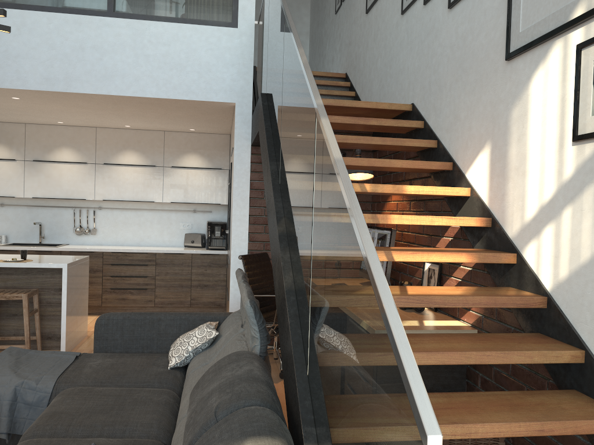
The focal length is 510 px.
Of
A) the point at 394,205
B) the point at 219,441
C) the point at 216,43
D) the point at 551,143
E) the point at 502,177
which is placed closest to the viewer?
the point at 219,441

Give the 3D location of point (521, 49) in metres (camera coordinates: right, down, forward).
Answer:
(1.11, -0.86, 2.55)

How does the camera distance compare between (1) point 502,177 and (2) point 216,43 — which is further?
(2) point 216,43

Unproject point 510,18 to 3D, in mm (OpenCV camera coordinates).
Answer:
(1106, -1061, 2669)

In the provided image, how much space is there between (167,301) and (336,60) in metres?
3.85

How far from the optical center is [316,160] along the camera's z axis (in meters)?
1.76

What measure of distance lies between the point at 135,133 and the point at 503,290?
5.47 meters

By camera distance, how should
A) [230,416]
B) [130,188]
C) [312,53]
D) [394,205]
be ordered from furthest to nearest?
1. [312,53]
2. [130,188]
3. [394,205]
4. [230,416]

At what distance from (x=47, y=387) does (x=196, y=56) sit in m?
3.18

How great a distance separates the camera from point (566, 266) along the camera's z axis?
7.26ft

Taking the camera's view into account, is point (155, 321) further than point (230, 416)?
Yes

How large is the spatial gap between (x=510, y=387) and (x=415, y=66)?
2.50m

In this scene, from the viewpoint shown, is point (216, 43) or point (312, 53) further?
point (312, 53)

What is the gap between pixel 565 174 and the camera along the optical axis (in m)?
2.23

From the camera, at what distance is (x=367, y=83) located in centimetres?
533

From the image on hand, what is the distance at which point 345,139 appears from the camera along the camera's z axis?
3.45m

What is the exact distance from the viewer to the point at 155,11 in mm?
4770

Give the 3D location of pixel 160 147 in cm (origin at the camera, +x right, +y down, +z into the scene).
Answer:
(-179, -99, 678)

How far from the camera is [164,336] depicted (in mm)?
3535

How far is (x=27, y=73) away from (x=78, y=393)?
3192 millimetres

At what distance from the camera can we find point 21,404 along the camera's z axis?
2.77 metres

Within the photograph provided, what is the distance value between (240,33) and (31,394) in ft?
11.6

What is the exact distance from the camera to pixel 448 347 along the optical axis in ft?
6.74
